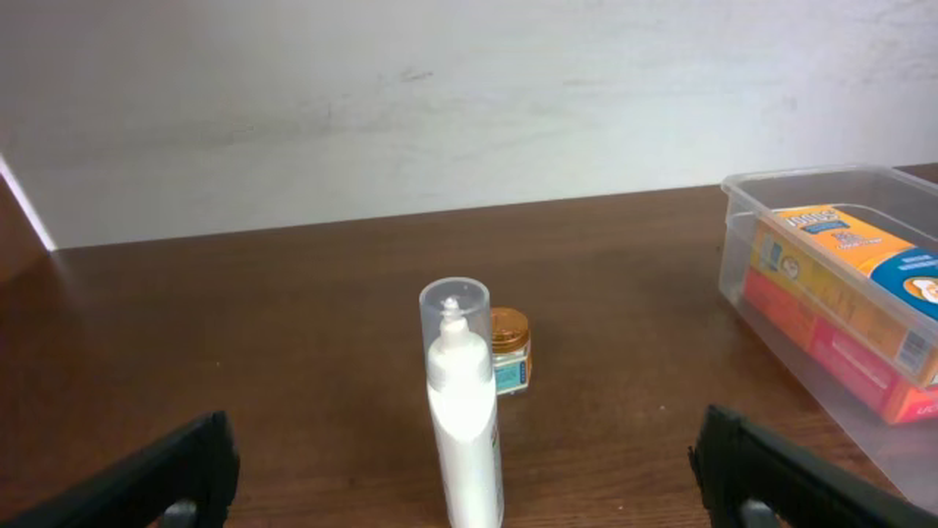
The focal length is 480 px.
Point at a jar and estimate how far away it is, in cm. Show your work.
Position in the image: (510, 349)
Edge pixels: (510, 308), (513, 391)
Size in the image = √((513 − 510)² + (391 − 308)²) = 83 px
Actual size ≈ 5.9 cm
Distance = focal length × actual size / size in the image = 480 × 5.9 / 83 = 34.1 cm
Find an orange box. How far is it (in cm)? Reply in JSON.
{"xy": [843, 233], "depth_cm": 31.8}
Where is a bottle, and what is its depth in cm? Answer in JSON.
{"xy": [462, 396], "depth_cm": 19.3}
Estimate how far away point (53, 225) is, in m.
0.62
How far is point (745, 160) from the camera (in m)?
0.62
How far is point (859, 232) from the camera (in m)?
0.32
